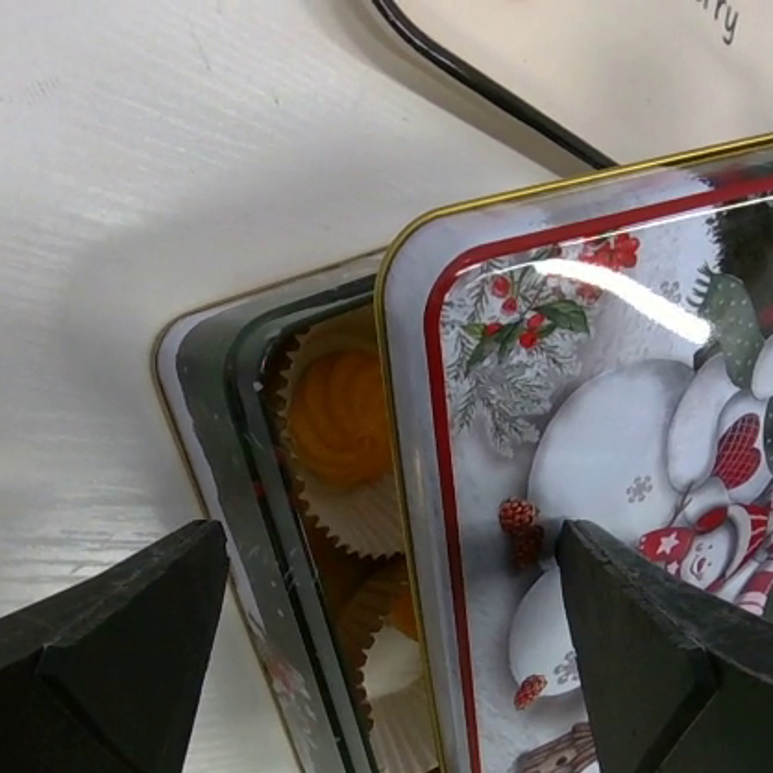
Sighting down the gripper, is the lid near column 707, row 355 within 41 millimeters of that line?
No

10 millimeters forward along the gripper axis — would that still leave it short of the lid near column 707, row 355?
Yes

